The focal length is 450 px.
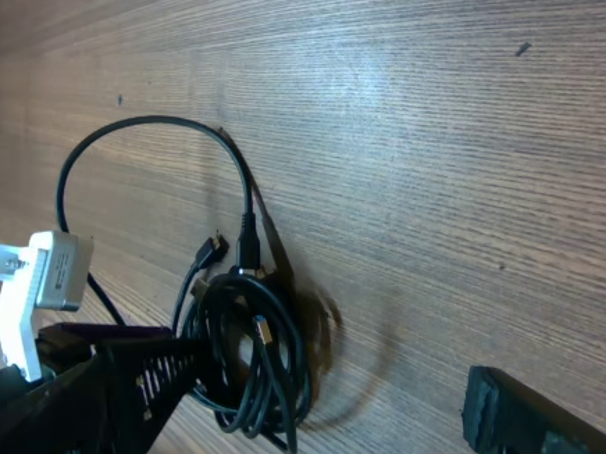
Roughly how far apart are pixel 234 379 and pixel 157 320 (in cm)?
11.9

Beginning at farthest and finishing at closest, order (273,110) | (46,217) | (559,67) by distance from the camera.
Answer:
(46,217) → (273,110) → (559,67)

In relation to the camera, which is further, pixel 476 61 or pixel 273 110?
pixel 273 110

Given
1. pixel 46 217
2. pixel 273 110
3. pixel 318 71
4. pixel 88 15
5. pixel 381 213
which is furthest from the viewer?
pixel 46 217

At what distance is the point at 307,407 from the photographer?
0.936 feet

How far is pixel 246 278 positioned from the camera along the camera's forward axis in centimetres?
28.2

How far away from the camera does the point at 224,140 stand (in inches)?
12.76

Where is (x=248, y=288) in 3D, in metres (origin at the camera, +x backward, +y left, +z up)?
(-0.282, 0.034, -0.038)

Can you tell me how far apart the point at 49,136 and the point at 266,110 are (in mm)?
377

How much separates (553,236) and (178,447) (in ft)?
1.145

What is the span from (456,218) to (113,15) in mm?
383

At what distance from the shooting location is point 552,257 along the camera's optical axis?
195 mm

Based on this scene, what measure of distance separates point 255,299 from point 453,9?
0.192 metres

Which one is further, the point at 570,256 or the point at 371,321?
the point at 371,321

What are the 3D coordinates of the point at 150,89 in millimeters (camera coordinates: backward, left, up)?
(-388, 133, 120)

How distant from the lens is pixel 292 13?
0.917 feet

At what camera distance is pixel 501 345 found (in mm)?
211

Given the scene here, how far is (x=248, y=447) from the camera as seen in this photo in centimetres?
33.2

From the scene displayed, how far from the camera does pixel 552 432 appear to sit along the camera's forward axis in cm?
6.8

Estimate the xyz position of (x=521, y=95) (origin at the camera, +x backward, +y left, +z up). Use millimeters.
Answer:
(-198, -96, 58)

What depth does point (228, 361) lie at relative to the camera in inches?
12.42

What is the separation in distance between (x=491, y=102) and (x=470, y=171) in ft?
0.107
